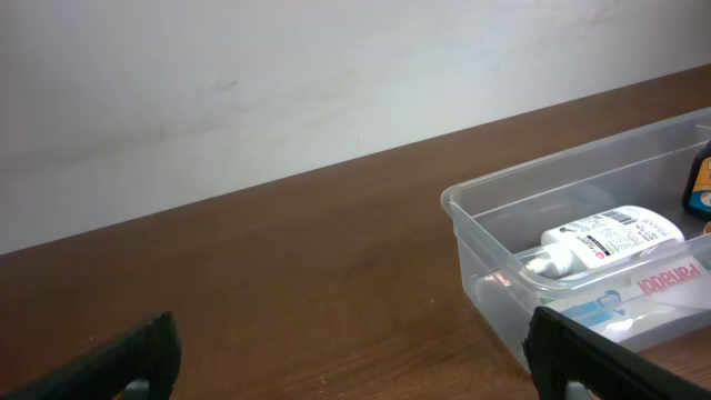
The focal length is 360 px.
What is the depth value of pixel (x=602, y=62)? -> About 0.670 m
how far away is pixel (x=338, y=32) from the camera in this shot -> About 0.550 m
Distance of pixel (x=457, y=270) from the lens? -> About 0.353 m
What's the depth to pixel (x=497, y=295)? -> About 0.263 m
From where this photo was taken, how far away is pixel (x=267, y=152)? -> About 0.604 m
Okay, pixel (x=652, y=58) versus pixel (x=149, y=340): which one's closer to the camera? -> Pixel (x=149, y=340)
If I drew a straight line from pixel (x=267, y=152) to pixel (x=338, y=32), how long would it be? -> About 0.221 m
